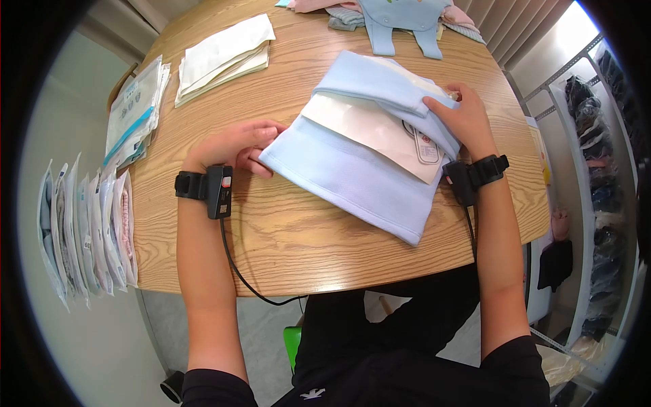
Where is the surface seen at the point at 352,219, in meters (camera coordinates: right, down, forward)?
(0.023, 0.012, 0.300)

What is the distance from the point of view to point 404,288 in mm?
468

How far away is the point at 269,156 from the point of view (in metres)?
0.28

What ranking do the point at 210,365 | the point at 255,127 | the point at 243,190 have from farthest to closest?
the point at 243,190 → the point at 255,127 → the point at 210,365

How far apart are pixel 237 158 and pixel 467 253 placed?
39.8 cm

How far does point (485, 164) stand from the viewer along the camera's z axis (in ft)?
0.76

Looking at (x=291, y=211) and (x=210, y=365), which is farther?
(x=291, y=211)

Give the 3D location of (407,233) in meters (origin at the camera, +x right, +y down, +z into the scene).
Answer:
(0.101, 0.031, 0.284)

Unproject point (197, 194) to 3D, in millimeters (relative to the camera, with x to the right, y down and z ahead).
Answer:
(-185, -23, 232)

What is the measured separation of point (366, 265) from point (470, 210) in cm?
19.6

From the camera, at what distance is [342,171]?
290 mm

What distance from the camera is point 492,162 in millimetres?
226

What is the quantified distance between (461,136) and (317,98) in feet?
0.77

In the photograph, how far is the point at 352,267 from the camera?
11.61 inches

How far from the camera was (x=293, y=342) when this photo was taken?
1.918 ft

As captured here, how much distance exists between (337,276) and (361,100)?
0.28 m

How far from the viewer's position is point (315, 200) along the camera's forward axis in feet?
1.00

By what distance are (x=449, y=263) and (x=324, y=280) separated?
19.8 centimetres

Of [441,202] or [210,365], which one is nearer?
[210,365]

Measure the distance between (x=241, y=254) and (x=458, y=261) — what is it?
349 mm

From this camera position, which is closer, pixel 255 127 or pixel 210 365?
pixel 210 365

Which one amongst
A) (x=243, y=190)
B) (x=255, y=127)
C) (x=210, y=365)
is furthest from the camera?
(x=243, y=190)

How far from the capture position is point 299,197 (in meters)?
0.31
